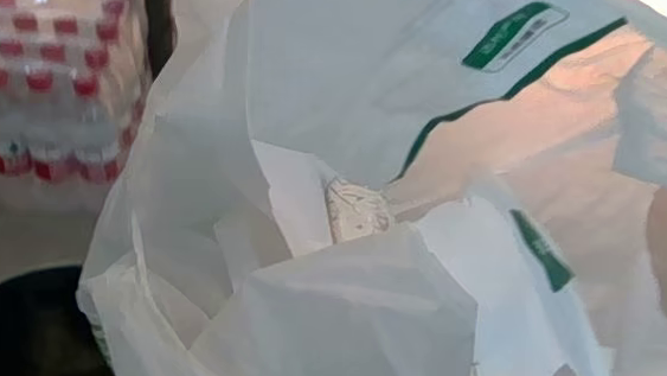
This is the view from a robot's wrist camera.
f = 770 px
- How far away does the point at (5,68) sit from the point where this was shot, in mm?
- ~971 mm
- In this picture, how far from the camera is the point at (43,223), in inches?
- ~41.3 in
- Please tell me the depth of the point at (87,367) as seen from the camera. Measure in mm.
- ~689 mm
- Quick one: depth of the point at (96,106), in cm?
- ~96.2 cm
